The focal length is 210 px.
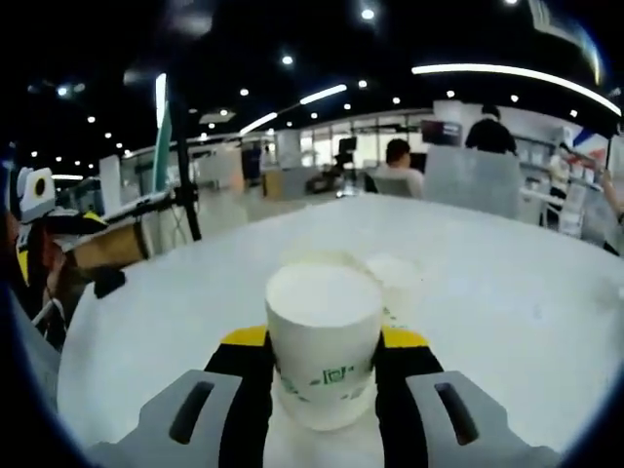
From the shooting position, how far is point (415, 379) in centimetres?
6.1

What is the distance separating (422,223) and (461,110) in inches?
188.62

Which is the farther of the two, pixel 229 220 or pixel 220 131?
pixel 220 131

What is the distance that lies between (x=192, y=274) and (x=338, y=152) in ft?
15.467

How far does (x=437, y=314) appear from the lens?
0.692 feet

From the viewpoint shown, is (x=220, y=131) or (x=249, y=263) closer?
(x=249, y=263)

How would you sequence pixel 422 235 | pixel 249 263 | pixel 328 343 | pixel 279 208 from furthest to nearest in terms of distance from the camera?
pixel 279 208
pixel 422 235
pixel 249 263
pixel 328 343

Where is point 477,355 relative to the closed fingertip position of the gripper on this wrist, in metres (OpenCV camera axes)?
(0.146, 0.064, 0.012)

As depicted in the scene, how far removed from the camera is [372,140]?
5.404 meters

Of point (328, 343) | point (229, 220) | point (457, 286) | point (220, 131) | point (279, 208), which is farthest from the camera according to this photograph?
point (220, 131)

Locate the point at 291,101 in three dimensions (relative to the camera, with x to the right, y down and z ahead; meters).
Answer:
(-0.794, -3.496, 4.467)

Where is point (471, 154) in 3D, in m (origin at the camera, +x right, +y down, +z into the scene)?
(0.629, -0.349, 0.652)

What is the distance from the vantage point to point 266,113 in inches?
196.64

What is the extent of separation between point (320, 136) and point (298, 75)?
2.554 meters

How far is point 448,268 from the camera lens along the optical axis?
0.304 m

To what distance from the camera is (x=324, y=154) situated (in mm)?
5776

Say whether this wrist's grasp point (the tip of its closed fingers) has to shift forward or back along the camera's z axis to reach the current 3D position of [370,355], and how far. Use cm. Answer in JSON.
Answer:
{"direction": "back", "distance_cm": 4.8}

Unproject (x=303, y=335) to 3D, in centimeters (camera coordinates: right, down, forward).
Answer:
(-0.6, 3.5, 6.8)

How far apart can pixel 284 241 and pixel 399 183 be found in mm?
1381

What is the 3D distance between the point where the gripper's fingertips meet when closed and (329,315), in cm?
6.5

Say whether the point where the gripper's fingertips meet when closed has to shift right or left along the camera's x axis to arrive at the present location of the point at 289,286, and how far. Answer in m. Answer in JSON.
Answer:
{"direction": "left", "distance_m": 0.025}

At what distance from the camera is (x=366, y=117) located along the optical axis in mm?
5257

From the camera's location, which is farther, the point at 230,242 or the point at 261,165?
the point at 261,165

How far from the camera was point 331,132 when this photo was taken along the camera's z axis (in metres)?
5.504

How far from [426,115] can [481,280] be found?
18.902ft

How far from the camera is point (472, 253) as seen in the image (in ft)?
1.134

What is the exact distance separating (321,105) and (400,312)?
6494 millimetres
